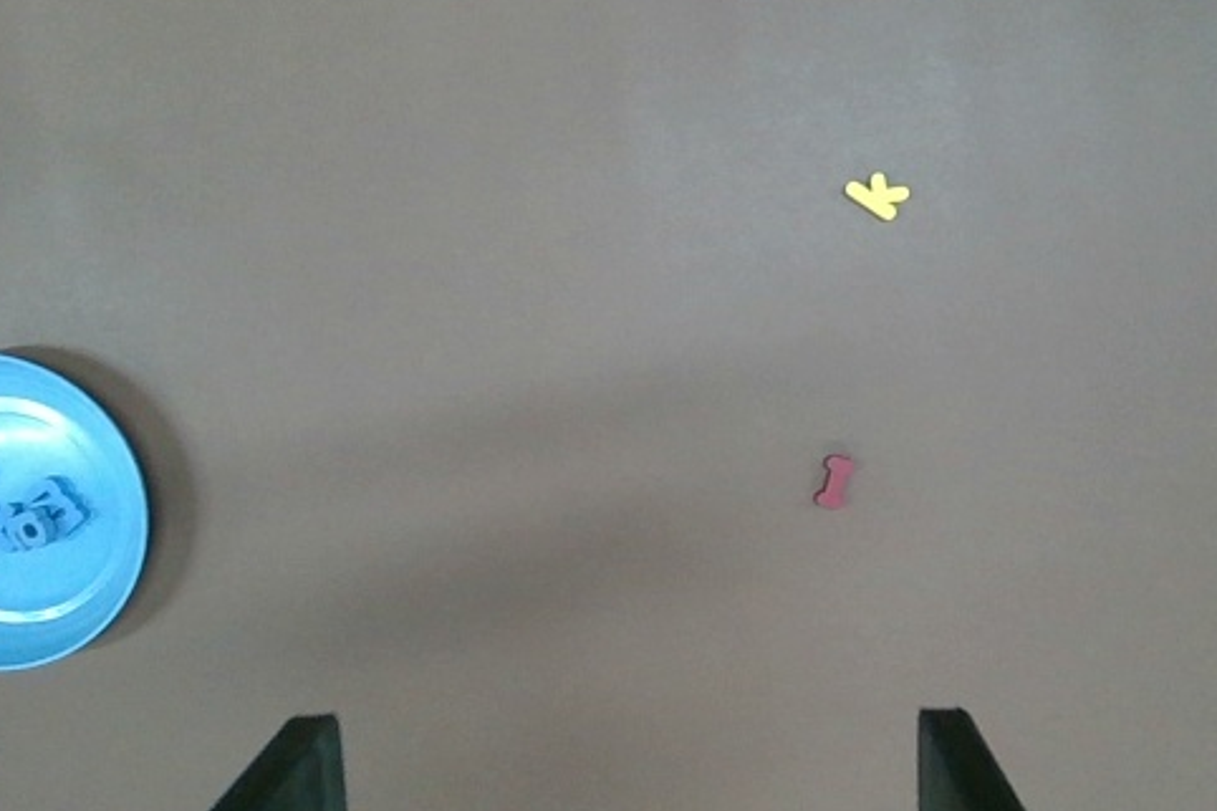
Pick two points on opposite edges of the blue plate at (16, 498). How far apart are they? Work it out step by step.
Real size ≈ 19.4 cm
Edge pixels: (16, 360), (16, 668)
Apparent size = 668 - 360 = 308 px
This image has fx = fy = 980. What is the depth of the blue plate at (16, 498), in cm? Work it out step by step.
Distance = focal length × real size / apparent size = 980 × 19.4 / 308 = 61.7 cm
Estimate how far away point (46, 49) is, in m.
0.584
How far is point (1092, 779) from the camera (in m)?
0.625
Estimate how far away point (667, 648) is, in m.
0.619
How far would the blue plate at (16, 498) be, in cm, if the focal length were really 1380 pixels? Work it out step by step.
Distance = focal length × real size / apparent size = 1380 × 19.4 / 308 = 86.9 cm
